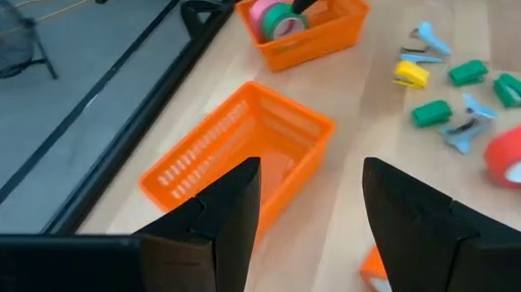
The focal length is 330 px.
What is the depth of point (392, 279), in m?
0.08
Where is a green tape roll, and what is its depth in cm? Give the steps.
Pixel: (282, 22)
Edge pixels: (261, 26), (299, 14)
Size in pixels = √((299 − 261)² + (26 − 14)²) = 40 px
Physical size ≈ 5.2 cm
Depth = focal length × physical size / size in pixels = 330 × 5.2 / 40 = 42.9 cm
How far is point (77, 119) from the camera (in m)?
1.68
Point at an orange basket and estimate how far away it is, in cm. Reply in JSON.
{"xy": [260, 126], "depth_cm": 37.8}
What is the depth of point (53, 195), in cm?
139.2
